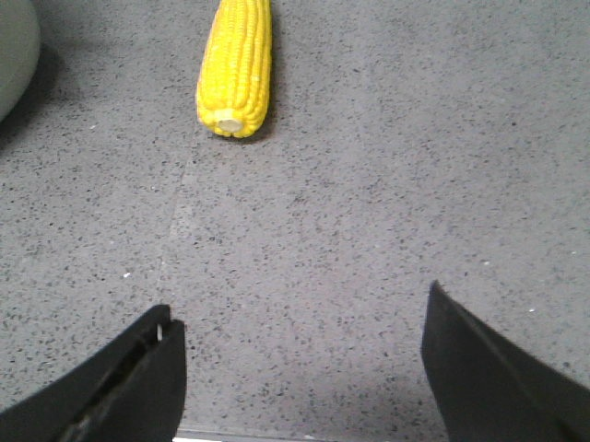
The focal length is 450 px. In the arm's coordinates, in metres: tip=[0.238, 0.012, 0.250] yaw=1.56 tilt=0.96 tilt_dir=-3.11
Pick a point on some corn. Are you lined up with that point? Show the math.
Corn: at (237, 64)
Going straight down, the gripper lands at: (321, 429)
Offset right in the picture ≈ -0.046 m
Offset up in the picture ≈ 0.226 m
Picture right, in the arm's axes = (cos(yaw), sin(yaw)) = (cos(1.56), sin(1.56)) = (0.011, 1.000)
Picture up, in the arm's axes = (-sin(yaw), cos(yaw)) = (-1.000, 0.011)
Move = offset right * picture right + offset up * picture up = -0.046 * (0.011, 1.000) + 0.226 * (-1.000, 0.011) = (-0.227, -0.044) m
Goal = tip + move = (0.238, 0.012) + (-0.227, -0.044) = (0.011, -0.032) m
Length of the move = sqrt((-0.227)^2 + (-0.044)^2) = 0.231 m
Lined up (within 0.02 m)? 0.231 >= 0.02, so no
